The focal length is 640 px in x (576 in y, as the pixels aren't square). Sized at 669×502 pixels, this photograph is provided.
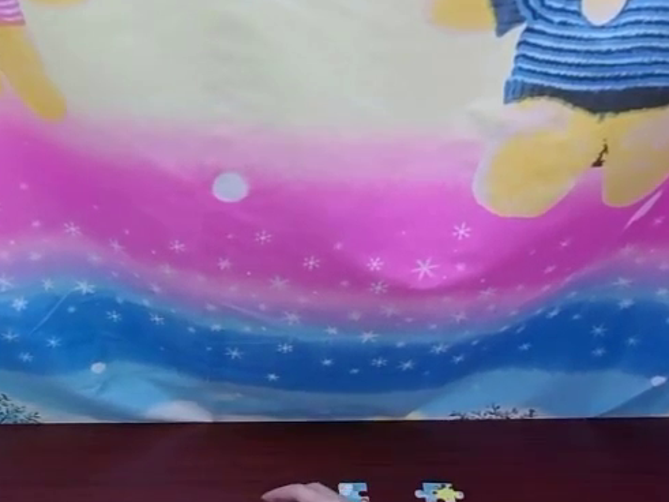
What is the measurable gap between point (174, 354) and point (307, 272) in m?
0.203

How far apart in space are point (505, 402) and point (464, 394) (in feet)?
0.185

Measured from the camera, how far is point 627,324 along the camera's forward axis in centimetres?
71.1

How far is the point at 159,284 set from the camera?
1.874 ft

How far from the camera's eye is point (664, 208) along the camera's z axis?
639 mm

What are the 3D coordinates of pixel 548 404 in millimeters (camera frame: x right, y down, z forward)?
(252, 202, 774)

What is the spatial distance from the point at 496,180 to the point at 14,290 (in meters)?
0.438

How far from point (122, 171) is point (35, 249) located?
154mm

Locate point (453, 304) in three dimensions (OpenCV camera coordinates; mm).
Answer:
(104, 53, 582)

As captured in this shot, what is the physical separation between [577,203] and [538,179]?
42 millimetres

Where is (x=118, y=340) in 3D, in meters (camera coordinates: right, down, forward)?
(-0.227, 0.103, 0.646)

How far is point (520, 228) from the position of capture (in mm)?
535

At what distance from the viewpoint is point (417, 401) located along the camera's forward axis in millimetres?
732

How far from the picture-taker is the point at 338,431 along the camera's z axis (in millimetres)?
809

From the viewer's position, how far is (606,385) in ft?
2.492

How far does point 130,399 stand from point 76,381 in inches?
2.65

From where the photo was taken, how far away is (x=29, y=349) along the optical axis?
61.3 cm

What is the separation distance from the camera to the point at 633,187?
0.522 m
